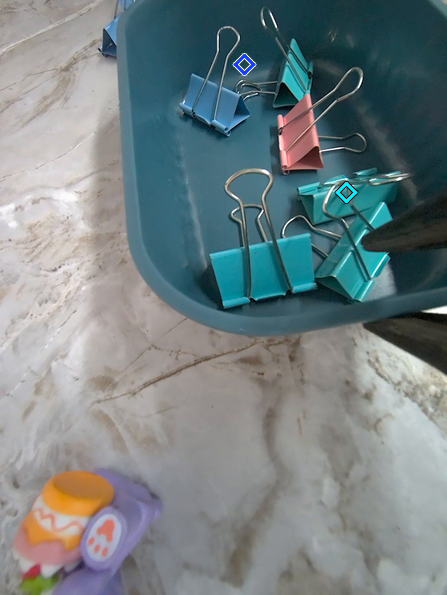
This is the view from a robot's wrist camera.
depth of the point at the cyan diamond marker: 14 centimetres.
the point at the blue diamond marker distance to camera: 19 centimetres.
